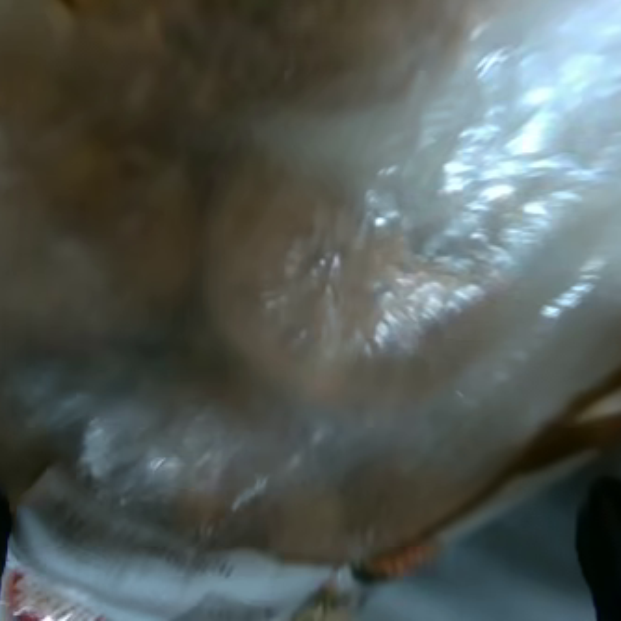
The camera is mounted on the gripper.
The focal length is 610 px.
The axial distance from the jaws to the plastic-wrapped packet at pixel [183, 250] is 1.8 centimetres.
To line up on the plastic-wrapped packet at pixel [183, 250], the camera view shows the gripper should go up.
